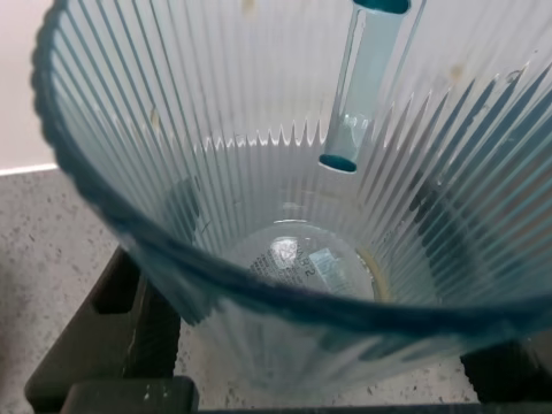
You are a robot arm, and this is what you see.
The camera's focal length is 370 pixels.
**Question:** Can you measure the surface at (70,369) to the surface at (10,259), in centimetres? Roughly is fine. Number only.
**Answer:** 24

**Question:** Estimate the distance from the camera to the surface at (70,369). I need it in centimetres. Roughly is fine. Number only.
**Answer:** 6

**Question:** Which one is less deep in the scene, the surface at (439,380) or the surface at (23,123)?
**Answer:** surface at (439,380)

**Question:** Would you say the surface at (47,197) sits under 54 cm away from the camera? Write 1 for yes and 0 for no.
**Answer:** 1

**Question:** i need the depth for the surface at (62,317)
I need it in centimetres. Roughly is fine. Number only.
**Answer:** 22

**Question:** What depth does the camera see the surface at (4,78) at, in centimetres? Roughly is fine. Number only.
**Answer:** 25

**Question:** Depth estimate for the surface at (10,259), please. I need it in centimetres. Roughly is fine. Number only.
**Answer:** 25

